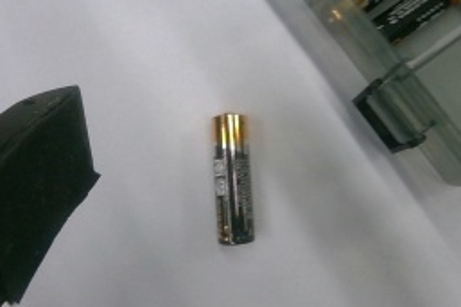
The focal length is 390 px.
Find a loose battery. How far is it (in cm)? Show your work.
Pixel: (234, 180)
Edges: (227, 113), (236, 242)
Size in the image = √((236 - 227)² + (242 - 113)²) = 129 px
True size ≈ 4.8 cm
Distance from the camera = focal length × true size / size in the image = 390 × 4.8 / 129 = 14.5 cm
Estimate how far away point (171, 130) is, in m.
0.16
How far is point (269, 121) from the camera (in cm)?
16.2
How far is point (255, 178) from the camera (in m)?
0.16
